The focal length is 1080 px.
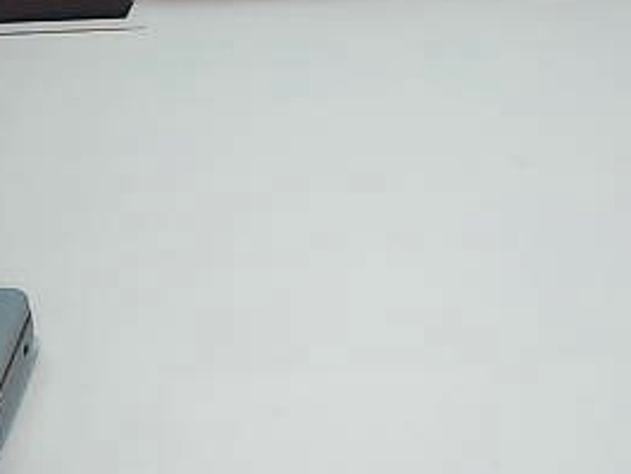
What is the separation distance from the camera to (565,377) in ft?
1.13

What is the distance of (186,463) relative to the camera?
32.2cm

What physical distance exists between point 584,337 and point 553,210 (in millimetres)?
83

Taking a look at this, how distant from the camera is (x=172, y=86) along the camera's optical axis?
56.0 cm

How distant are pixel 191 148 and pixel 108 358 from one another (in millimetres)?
156

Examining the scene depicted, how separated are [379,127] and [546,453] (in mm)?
227

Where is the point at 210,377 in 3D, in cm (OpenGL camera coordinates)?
(-3.5, -4.6, -35.5)

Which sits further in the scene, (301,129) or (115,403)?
(301,129)

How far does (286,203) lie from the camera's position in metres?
0.45

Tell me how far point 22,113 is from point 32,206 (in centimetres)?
10.0

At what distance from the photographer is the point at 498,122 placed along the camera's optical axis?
502 millimetres

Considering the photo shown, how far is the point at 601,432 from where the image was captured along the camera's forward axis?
322 mm

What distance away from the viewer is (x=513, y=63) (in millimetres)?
561

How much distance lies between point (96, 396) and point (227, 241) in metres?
0.10

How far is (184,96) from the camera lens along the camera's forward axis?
550 mm

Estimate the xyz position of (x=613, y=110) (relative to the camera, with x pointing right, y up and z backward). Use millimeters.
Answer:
(139, 59, -508)

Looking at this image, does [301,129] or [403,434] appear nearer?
[403,434]

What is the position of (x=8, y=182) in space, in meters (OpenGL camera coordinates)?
(-0.136, 0.024, -0.483)

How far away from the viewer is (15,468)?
1.065 ft

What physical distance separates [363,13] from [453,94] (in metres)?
0.12
